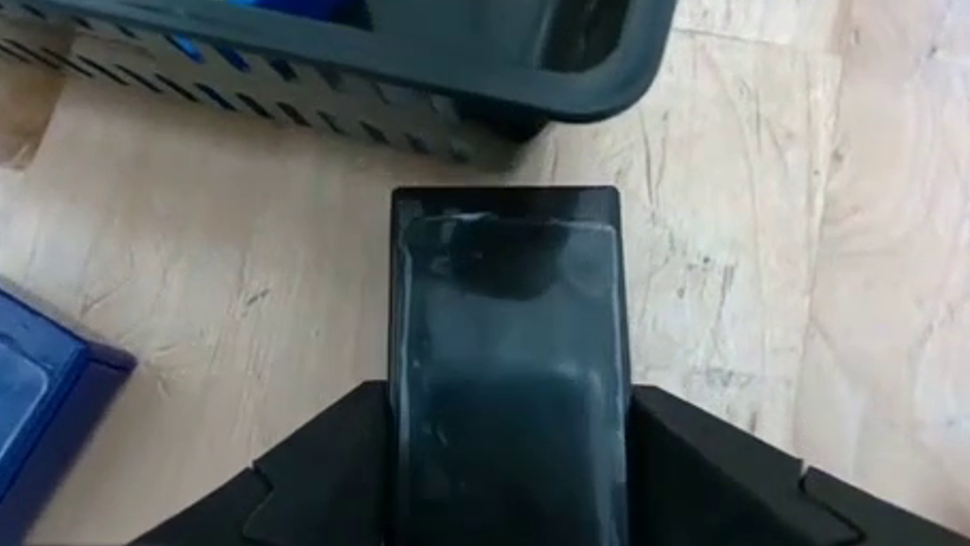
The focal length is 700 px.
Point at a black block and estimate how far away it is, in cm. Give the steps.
Pixel: (510, 404)
Endpoints: (391, 408), (629, 408)
Apparent size = 629 − 391 = 238 px
Physical size ≈ 3.1 cm
Depth = focal length × physical size / apparent size = 700 × 3.1 / 238 = 9.1 cm
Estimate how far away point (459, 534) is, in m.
0.086
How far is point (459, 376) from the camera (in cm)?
9.1
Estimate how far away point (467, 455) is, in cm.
8.8
